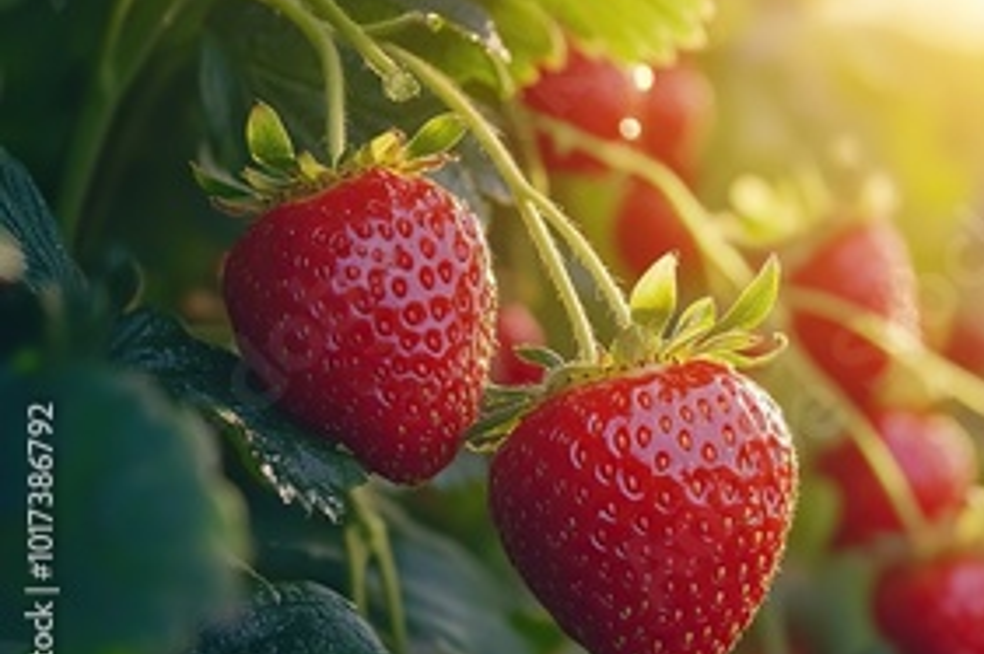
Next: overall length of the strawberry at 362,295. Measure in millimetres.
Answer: 42
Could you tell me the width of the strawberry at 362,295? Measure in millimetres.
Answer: 28
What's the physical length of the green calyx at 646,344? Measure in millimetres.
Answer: 37
